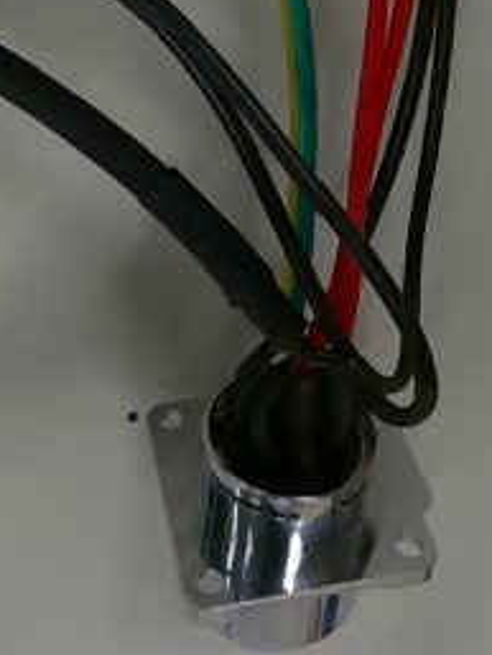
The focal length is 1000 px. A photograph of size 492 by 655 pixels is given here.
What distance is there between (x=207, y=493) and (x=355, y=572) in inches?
0.74

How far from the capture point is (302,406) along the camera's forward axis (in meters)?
0.12

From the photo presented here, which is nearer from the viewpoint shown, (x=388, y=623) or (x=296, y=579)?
(x=296, y=579)

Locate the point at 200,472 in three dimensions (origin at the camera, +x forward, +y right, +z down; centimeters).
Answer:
(12.3, -0.5, 1.7)

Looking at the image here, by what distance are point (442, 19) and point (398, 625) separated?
92 millimetres

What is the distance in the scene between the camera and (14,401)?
0.438 ft

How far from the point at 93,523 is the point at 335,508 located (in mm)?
41

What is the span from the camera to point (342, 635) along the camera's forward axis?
0.16m

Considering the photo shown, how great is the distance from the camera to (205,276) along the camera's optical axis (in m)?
0.13

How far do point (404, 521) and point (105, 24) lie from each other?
0.07m

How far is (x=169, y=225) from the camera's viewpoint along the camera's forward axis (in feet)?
0.35

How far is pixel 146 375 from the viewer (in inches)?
5.32

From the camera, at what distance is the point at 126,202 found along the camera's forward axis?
125mm

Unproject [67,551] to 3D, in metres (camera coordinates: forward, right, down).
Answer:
(0.144, -0.024, 0.030)

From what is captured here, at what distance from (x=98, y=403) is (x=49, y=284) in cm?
1.8

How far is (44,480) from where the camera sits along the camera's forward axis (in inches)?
5.47

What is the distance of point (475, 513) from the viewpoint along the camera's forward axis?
0.15 metres

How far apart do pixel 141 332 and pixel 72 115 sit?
0.04 m

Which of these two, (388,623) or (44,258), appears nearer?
(44,258)

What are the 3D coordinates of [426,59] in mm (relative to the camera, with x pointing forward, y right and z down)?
(123, 23, -34)
